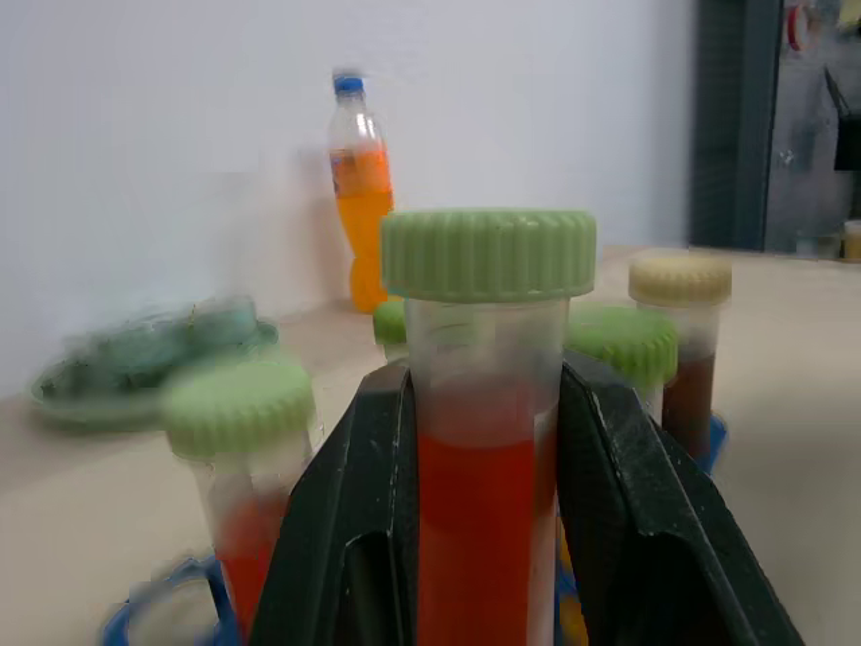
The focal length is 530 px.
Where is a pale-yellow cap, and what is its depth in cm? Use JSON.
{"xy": [670, 281], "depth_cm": 17.7}
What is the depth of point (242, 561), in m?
0.13
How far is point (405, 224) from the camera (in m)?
0.08
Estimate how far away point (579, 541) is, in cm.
7.4
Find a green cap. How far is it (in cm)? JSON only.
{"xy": [506, 255], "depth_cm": 7.0}
